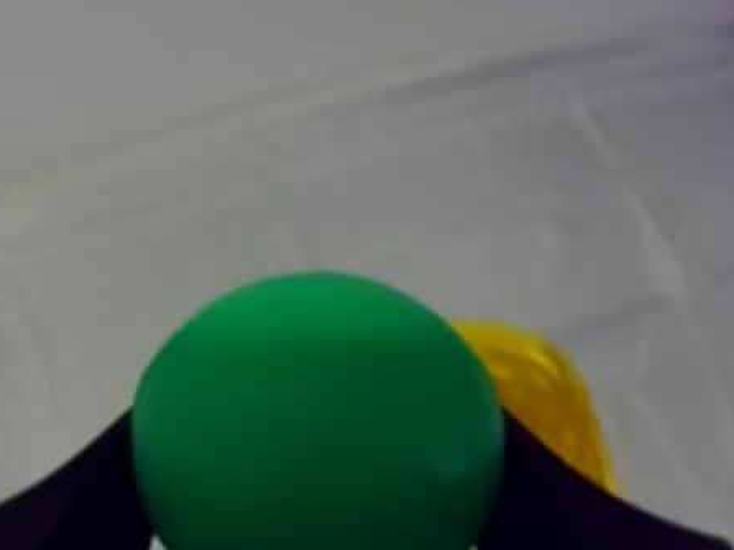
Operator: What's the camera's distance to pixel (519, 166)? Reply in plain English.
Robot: Along the camera's viewing axis, pixel (519, 166) is 45.9 centimetres out.
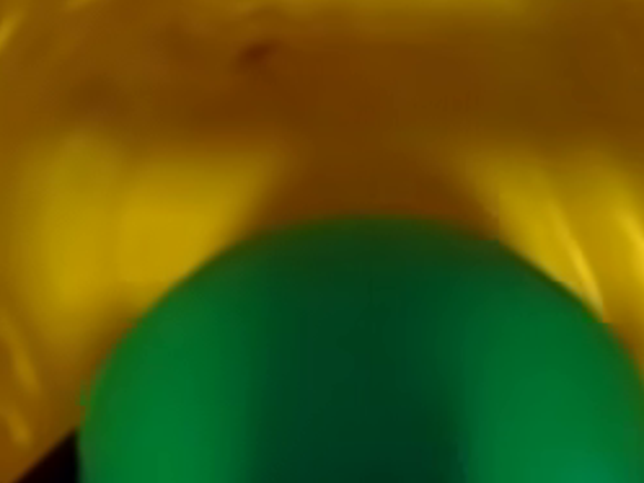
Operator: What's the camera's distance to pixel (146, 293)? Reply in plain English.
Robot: Along the camera's viewing axis, pixel (146, 293) is 20.7 centimetres out.
